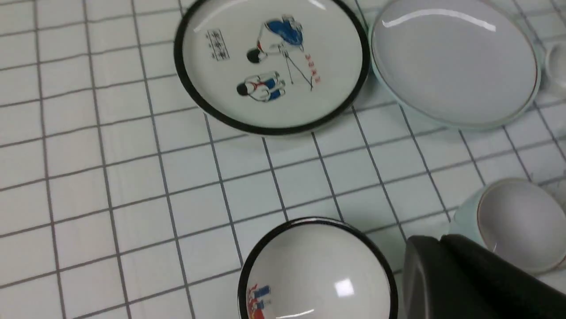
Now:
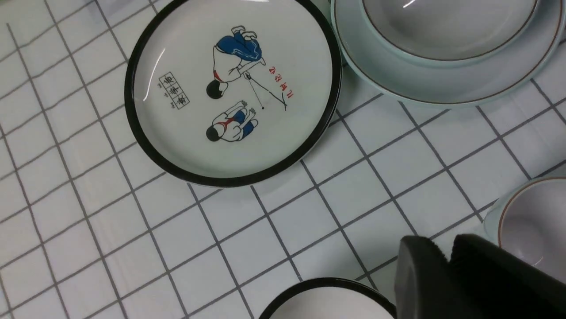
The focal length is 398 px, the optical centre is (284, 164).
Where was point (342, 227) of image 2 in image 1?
[335, 196]
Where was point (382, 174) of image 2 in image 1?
[377, 164]
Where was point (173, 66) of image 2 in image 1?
[223, 26]
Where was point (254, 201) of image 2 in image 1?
[264, 155]
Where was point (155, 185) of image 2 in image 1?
[175, 117]
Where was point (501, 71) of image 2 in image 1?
[484, 111]
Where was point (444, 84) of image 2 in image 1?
[441, 108]
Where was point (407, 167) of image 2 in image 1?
[399, 163]
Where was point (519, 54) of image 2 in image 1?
[499, 104]
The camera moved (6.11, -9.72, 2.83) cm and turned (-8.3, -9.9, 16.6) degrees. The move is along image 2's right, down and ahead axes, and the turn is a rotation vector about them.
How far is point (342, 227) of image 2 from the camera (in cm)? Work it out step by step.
Same point in image 1: (335, 196)
Lens distortion: small
With the camera's turn undone = (335, 196) rotated by (8.3, 9.9, -16.6) degrees = (405, 112)
Shift in y = 112 - 227 = -115 px
Pixels from centre = 112 - 164 = -52 px
Depth = (focal length × move down - pixels from centre × move ahead) / shift = (398 × (-9.72) - (-52) × 2.83) / (-115) = (-3868.56 - (-147.16)) / (-115) = -3721.4 / (-115) = 32.4 cm
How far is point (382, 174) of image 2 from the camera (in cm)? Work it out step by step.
Same point in image 1: (377, 164)
Lens distortion: small
With the camera's turn undone = (377, 164) rotated by (8.3, 9.9, -16.6) degrees = (442, 66)
Shift in y = 66 - 174 = -108 px
Pixels from centre = 66 - 164 = -98 px
Depth = (focal length × move down - pixels from centre × move ahead) / shift = (398 × (-9.72) - (-98) × 2.83) / (-108) = (-3868.56 - (-277.34)) / (-108) = -3591.22 / (-108) = 33.3 cm
